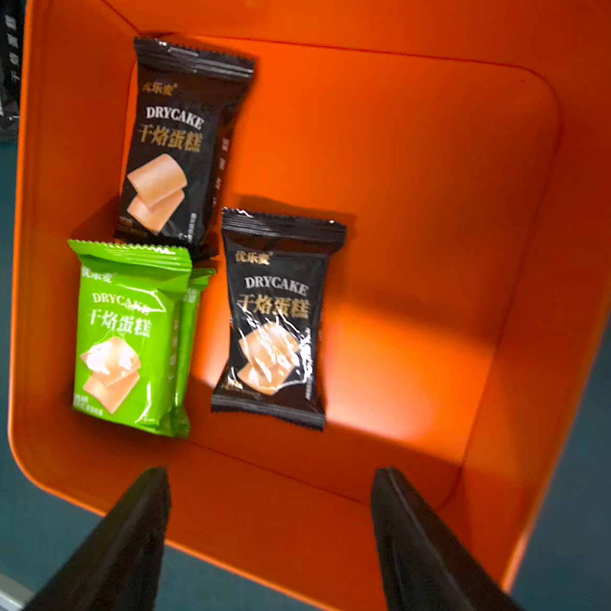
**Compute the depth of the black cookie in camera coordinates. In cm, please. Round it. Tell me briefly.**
Around 16 centimeters.

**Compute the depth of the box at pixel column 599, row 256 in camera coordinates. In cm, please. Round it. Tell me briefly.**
Around 10 centimeters.

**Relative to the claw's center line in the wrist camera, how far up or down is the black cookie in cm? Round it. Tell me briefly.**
You need 1 centimeter up.

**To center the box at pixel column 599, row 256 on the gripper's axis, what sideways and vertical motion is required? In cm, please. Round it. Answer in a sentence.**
The gripper should go 9 centimeters to the right and 5 centimeters up.

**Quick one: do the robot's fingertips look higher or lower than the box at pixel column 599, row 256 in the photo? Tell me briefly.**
The robot's fingertips are lower in the photo.

